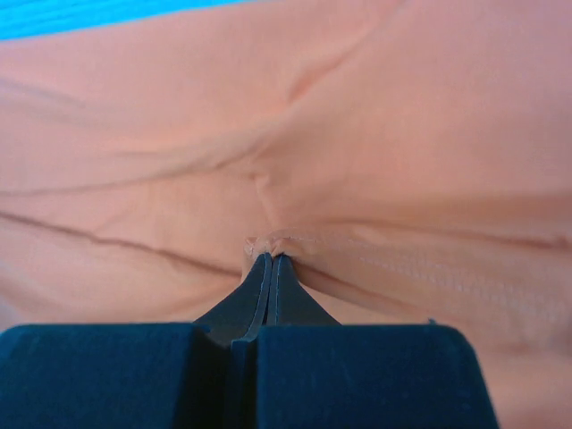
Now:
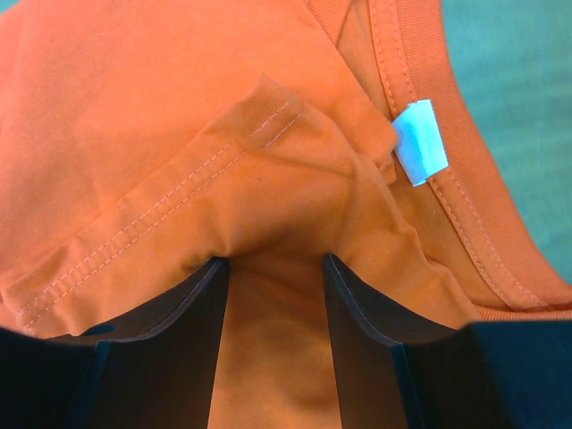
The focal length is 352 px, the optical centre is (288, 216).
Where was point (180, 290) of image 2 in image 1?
on the gripper
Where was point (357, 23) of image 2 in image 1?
out of view
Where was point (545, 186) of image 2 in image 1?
out of view
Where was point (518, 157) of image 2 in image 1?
out of view
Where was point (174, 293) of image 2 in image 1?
on the gripper
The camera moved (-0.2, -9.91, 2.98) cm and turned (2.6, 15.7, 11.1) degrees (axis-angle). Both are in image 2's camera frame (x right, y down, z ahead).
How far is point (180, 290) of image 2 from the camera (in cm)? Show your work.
Same point in image 1: it moves with the camera, so can't triangulate
Depth ≈ 10.4 cm
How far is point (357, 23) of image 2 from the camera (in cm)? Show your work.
Same point in image 1: out of view, so can't triangulate
Depth ≈ 14.5 cm
